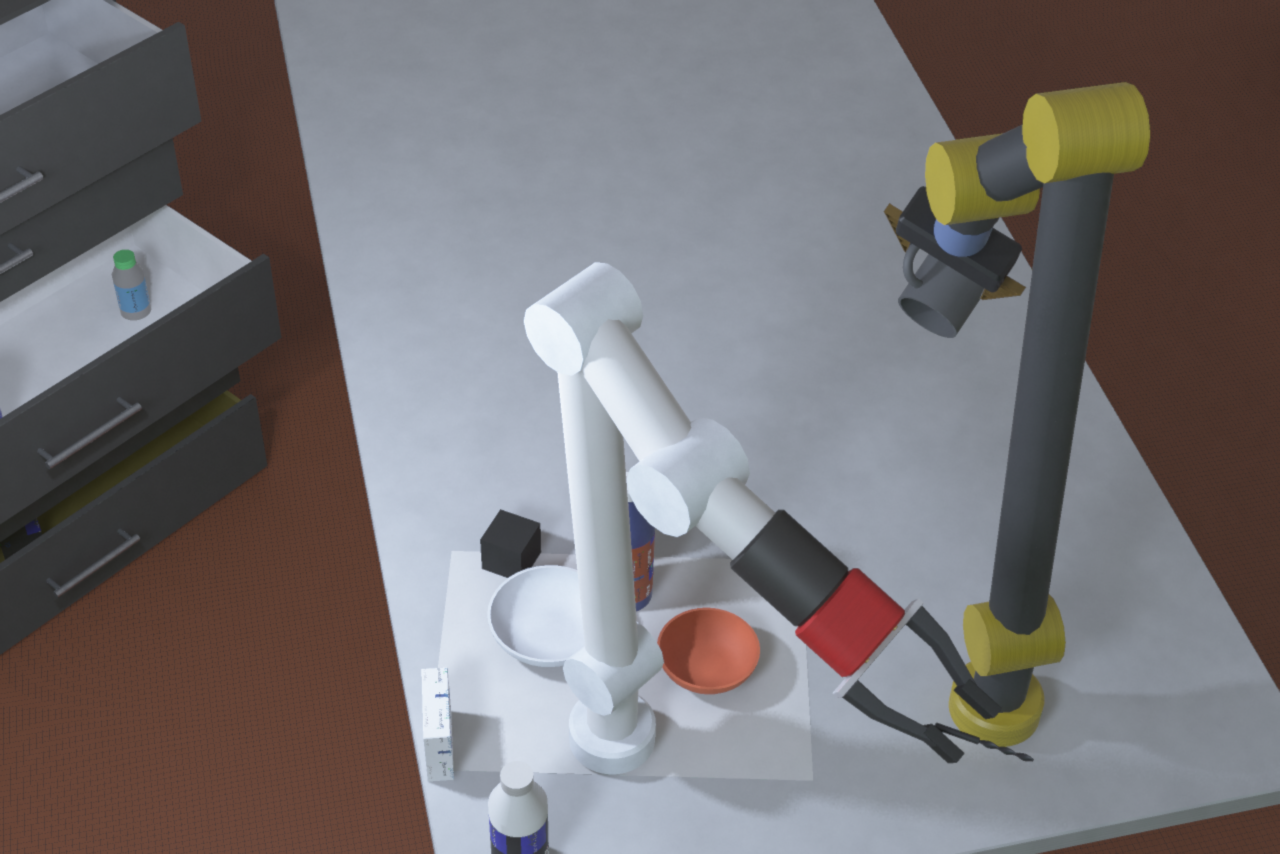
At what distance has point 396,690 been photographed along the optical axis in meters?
2.734

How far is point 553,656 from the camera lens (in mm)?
1997

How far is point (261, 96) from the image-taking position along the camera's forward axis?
3748 mm

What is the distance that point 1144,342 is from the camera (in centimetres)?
329.4

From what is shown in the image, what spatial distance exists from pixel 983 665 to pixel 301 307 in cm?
177.9

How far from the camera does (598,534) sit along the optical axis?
1686mm

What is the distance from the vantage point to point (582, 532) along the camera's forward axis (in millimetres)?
1693

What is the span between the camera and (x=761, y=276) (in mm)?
2444

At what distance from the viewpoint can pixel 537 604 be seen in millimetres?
2045

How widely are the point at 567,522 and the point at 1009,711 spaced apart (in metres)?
0.536

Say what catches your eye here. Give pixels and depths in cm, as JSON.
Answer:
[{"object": "box", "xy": [437, 724], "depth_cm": 184.8}]

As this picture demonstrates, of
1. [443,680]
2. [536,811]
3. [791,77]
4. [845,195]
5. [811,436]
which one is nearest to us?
[536,811]

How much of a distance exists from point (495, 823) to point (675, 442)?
1.523ft

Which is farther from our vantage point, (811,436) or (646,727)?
(811,436)

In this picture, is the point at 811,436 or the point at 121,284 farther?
the point at 121,284

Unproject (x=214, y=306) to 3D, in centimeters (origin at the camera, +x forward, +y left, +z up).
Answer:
(260.6, 58.4, 16.5)

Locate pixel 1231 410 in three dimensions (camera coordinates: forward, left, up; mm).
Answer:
(3179, -990, 28)

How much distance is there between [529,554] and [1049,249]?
72.6 centimetres
